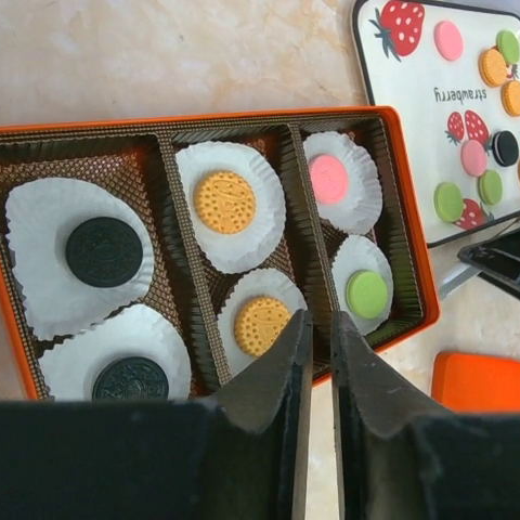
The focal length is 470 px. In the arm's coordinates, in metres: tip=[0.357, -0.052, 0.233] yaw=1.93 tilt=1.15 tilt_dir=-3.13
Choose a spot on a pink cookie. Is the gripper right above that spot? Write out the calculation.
Pink cookie: at (327, 168)
Where the gripper would land: (134, 327)
Error right in the image ≈ 0.159 m
Error up in the image ≈ 0.144 m
Image right, in the arm's axes = (cos(yaw), sin(yaw)) = (cos(1.93), sin(1.93)) = (-0.352, 0.936)
Image up, in the arm's axes = (-sin(yaw), cos(yaw)) = (-0.936, -0.352)
Move = error right × image right + error up × image up = 0.159 × (-0.352, 0.936) + 0.144 × (-0.936, -0.352) = (-0.191, 0.098) m
Target = tip + move = (0.357, -0.052) + (-0.191, 0.098) = (0.166, 0.046) m
Distance to move = √((-0.191)² + 0.098²) = 0.215 m
Lined up (within 0.02 m)? 0.215 ≥ 0.02, so no
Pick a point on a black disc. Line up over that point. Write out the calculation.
Black disc: at (104, 251)
Where the gripper would land: (134, 327)
Error right in the image ≈ -0.024 m
Error up in the image ≈ 0.048 m
Image right, in the arm's axes = (cos(yaw), sin(yaw)) = (cos(1.93), sin(1.93)) = (-0.352, 0.936)
Image up, in the arm's axes = (-sin(yaw), cos(yaw)) = (-0.936, -0.352)
Move = error right × image right + error up × image up = -0.024 × (-0.352, 0.936) + 0.048 × (-0.936, -0.352) = (-0.036, -0.039) m
Target = tip + move = (0.357, -0.052) + (-0.036, -0.039) = (0.321, -0.091) m
Distance to move = √((-0.036)² + (-0.039)²) = 0.053 m
Lined up before the move (within 0.02 m)? 0.053 ≥ 0.02, so no
